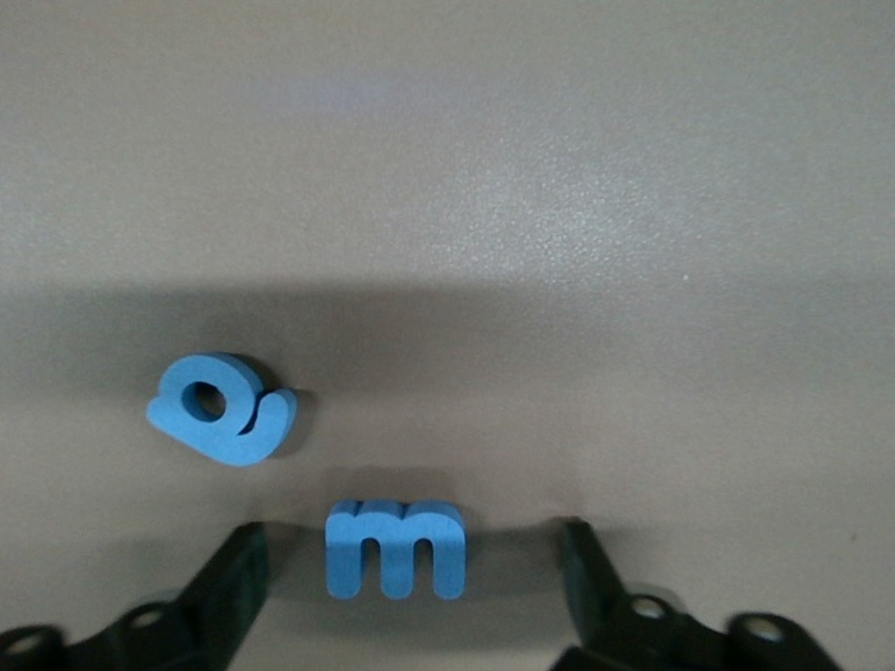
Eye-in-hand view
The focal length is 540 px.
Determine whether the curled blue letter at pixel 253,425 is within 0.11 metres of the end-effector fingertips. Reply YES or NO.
YES
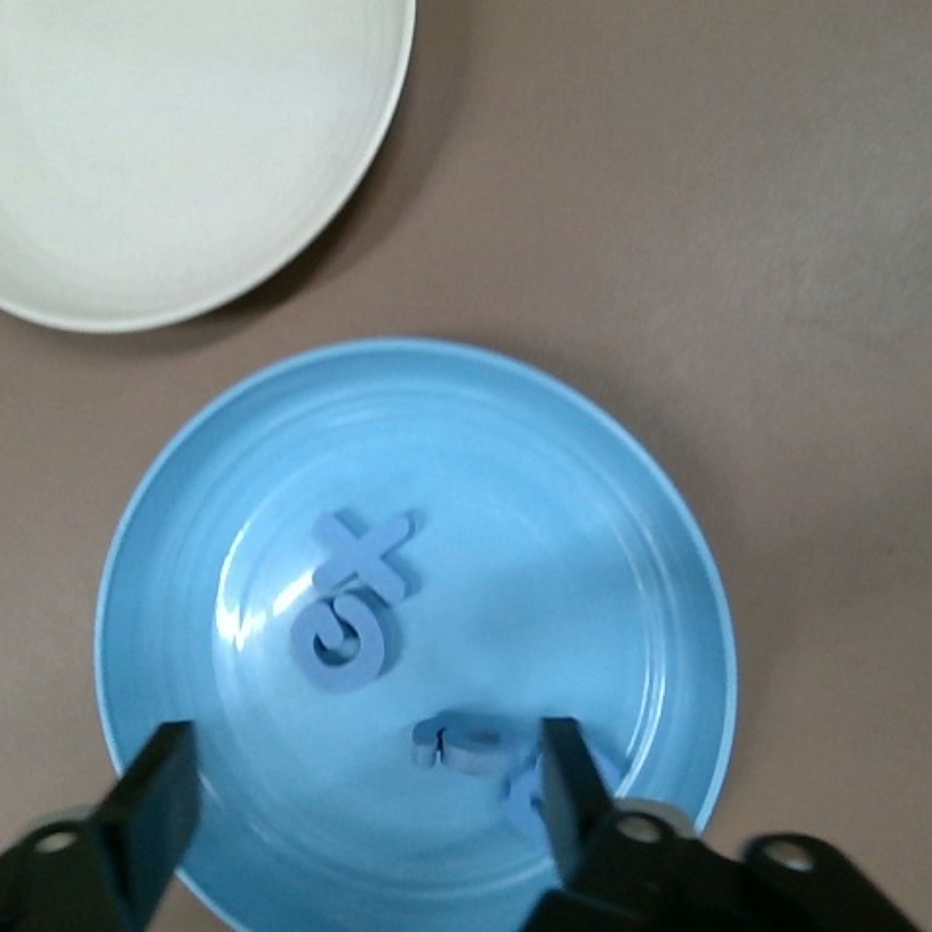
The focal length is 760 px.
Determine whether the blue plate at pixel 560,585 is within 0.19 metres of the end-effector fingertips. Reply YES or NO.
YES
